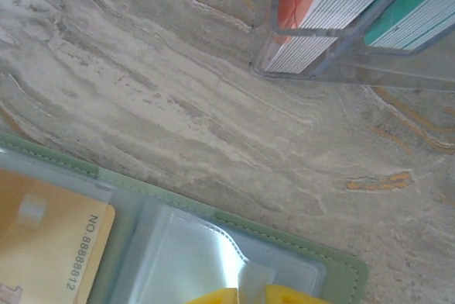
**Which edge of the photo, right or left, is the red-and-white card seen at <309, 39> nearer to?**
right

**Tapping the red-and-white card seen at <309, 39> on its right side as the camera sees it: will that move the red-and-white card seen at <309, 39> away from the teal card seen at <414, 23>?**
yes

